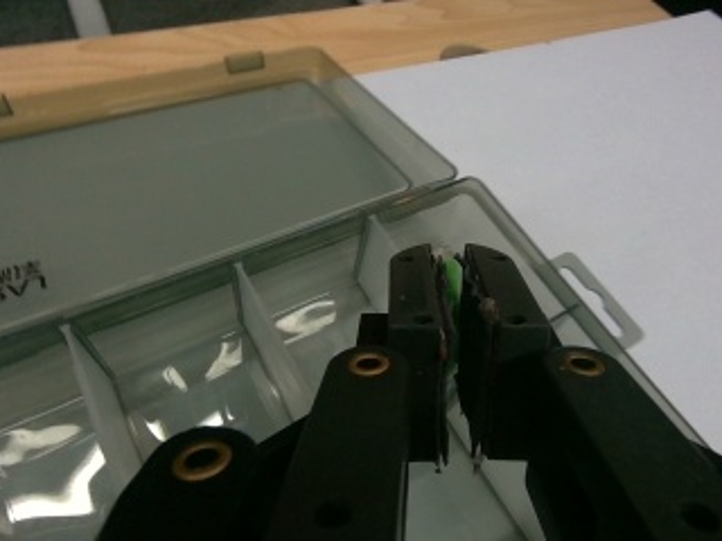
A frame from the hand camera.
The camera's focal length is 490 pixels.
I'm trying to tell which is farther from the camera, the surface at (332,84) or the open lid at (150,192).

surface at (332,84)

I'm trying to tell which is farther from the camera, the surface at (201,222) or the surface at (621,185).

surface at (621,185)

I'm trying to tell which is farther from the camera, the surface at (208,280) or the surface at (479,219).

surface at (479,219)

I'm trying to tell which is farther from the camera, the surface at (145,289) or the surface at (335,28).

surface at (335,28)

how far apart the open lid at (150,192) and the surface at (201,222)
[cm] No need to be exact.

3

